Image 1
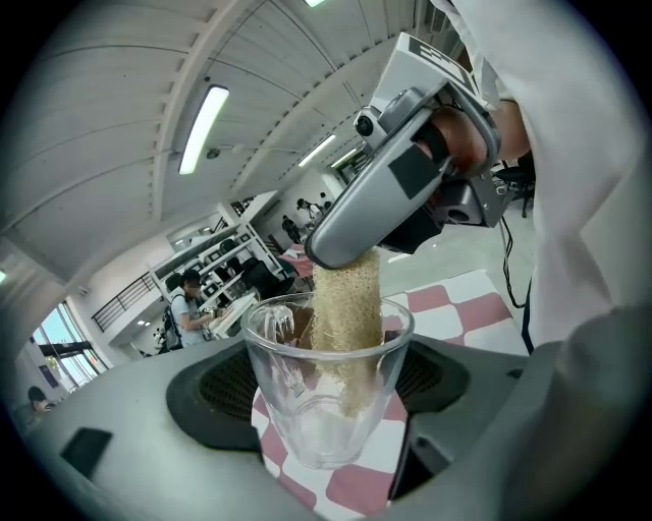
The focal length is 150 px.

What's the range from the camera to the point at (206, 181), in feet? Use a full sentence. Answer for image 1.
The point at (206, 181) is at a depth of 7.5 ft.
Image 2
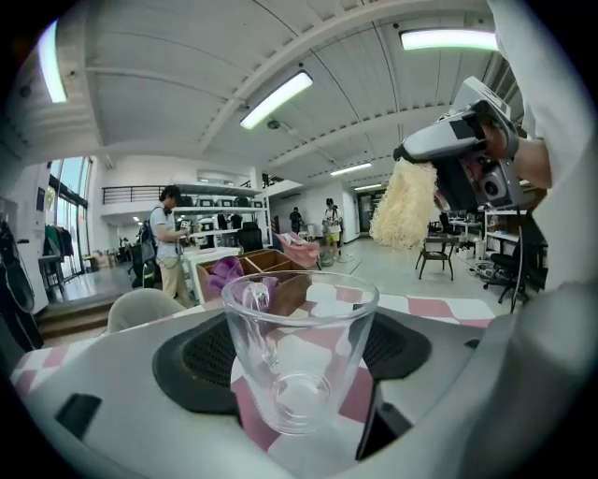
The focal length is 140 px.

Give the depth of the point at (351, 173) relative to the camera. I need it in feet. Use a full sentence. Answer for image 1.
The z-distance from the camera to the point at (351, 173) is 19.2 ft.
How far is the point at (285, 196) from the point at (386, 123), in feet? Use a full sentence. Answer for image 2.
Measured point to point, the point at (285, 196) and the point at (386, 123) are 14.4 ft apart.
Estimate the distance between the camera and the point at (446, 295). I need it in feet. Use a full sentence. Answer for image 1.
The point at (446, 295) is at a depth of 0.9 ft.
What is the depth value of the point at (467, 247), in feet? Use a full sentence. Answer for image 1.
The photo places the point at (467, 247) at a depth of 4.7 ft.
